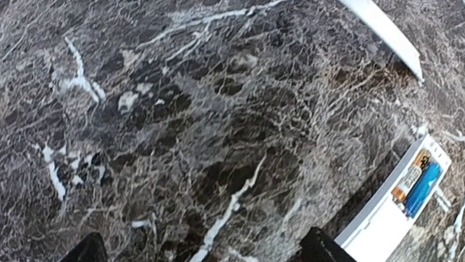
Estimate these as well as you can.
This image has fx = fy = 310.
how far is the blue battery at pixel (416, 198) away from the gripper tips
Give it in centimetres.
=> The blue battery at pixel (416, 198) sits 14.5 cm from the gripper's fingertips.
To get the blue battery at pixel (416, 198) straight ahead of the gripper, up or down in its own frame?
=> For pointing at the blue battery at pixel (416, 198), the required vertical shift in the end effector's frame is down.
